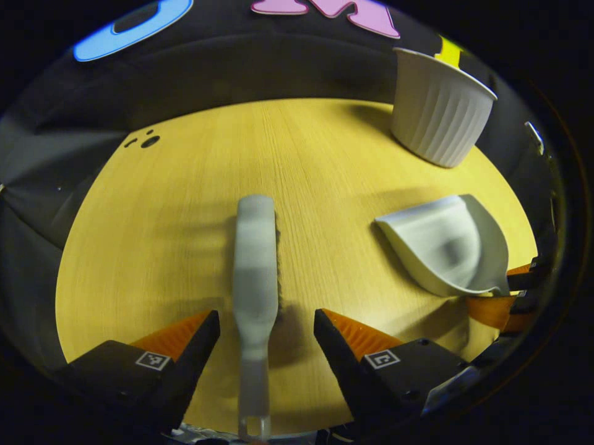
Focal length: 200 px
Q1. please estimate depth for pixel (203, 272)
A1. roughly 19.0 cm

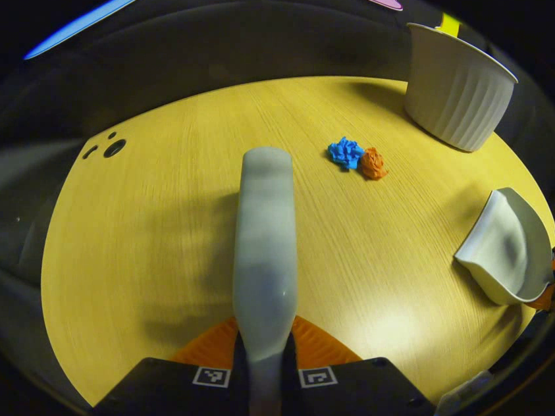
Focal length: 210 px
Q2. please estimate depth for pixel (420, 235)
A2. roughly 18.8 cm

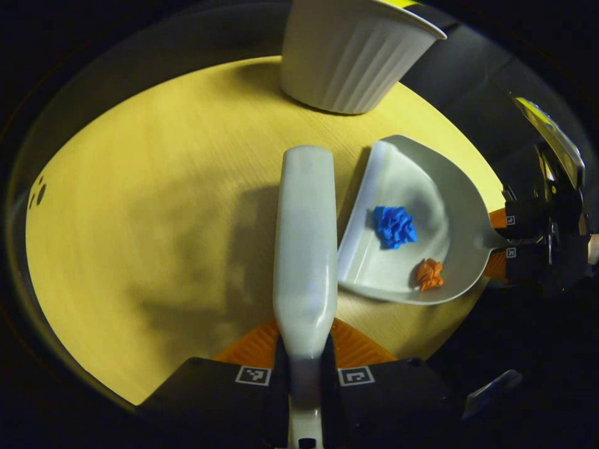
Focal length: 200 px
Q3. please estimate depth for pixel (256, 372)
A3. roughly 6.5 cm

